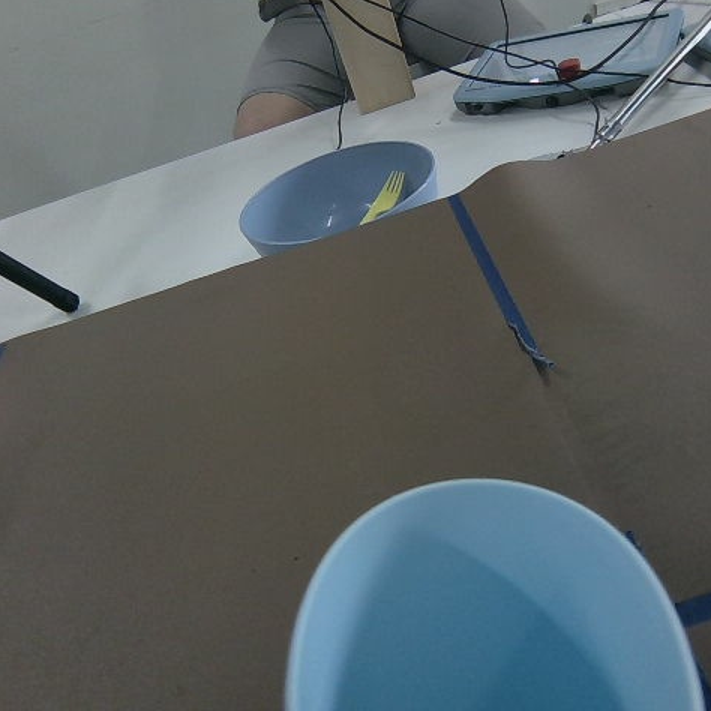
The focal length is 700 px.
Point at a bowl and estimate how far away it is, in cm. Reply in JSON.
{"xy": [320, 200], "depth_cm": 73.3}
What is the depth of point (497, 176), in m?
0.568
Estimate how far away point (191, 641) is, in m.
0.310
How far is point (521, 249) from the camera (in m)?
0.483
